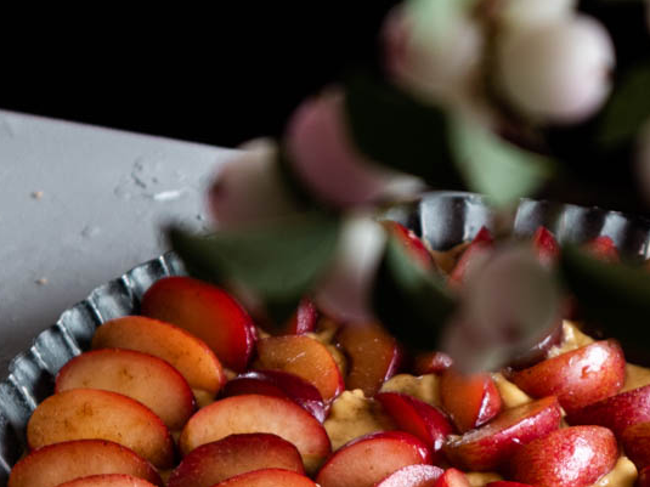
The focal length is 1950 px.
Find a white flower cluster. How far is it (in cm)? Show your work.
Location: (509, 46)
Edges: (385, 51), (609, 41)
Apparent size = √((609 − 385)² + (51 − 41)²) = 224 px
Actual size ≈ 3.3 cm
Depth = focal length × actual size ÷ apparent size = 1950 × 3.3 ÷ 224 = 28.7 cm
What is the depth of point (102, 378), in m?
0.638
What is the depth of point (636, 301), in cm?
29.1
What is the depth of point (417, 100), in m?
0.292
